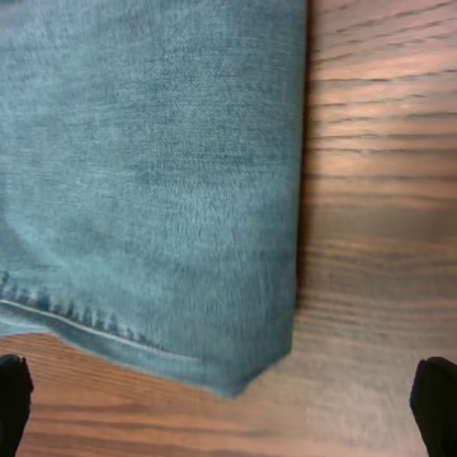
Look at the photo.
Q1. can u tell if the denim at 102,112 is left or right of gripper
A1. left

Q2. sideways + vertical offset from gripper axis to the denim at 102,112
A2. left: 54 millimetres / up: 41 millimetres

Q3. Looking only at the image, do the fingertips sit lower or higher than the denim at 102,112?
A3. lower

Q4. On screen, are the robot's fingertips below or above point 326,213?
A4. below

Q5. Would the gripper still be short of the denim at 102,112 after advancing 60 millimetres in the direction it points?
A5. yes

